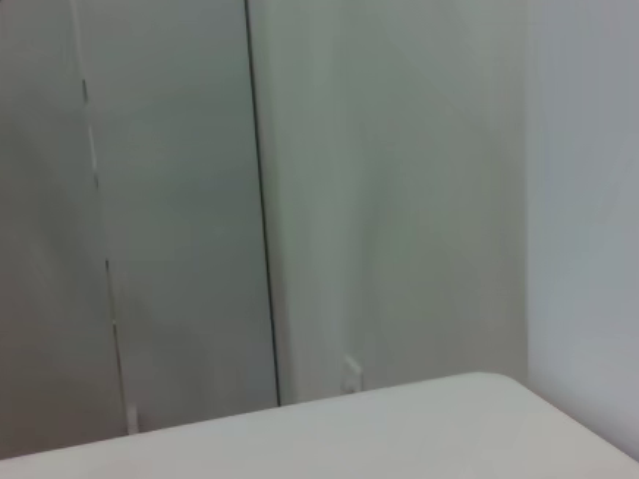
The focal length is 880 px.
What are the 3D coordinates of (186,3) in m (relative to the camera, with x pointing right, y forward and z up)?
(-0.262, 1.733, 0.466)

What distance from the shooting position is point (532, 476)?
2.107ft

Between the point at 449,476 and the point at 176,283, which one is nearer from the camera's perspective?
the point at 449,476

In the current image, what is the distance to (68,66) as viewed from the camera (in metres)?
1.768

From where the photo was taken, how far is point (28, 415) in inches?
80.28

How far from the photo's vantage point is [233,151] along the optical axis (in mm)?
1843

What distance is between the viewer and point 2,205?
1870 millimetres

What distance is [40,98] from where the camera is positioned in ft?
5.873

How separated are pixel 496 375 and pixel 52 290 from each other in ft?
4.403

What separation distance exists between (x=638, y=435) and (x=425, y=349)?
44.4 cm

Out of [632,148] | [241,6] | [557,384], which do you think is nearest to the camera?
[632,148]

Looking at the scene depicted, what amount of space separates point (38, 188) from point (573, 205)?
4.588 ft

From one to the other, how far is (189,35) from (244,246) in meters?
0.467

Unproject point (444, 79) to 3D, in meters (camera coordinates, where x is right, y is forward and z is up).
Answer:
(0.133, 0.942, 0.170)

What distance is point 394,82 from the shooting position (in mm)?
1071

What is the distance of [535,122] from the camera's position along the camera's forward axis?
2.455 feet

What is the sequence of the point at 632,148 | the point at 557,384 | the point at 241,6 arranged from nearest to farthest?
the point at 632,148 < the point at 557,384 < the point at 241,6

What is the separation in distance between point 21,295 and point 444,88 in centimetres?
129.9

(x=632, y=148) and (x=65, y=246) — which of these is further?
(x=65, y=246)

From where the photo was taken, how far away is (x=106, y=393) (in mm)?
2033

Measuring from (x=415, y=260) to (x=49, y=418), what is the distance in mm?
1258

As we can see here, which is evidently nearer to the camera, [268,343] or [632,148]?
[632,148]

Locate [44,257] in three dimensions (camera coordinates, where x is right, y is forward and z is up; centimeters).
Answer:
(-59.4, 191.6, -3.8)
